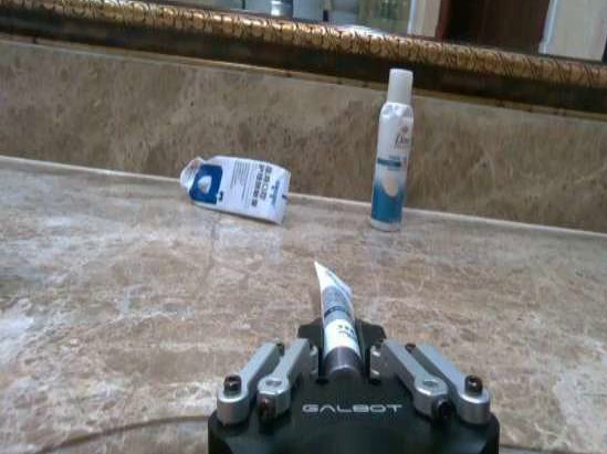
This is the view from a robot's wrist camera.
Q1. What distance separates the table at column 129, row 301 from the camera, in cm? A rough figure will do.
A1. 25 cm

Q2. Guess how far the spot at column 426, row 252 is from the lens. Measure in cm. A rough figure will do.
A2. 38 cm

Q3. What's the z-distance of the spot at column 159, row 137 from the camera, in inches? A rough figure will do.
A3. 21 in

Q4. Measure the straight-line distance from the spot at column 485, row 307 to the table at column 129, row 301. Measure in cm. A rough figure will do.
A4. 27 cm

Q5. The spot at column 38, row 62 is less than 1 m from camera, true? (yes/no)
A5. yes

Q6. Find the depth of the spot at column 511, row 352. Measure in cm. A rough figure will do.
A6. 23 cm

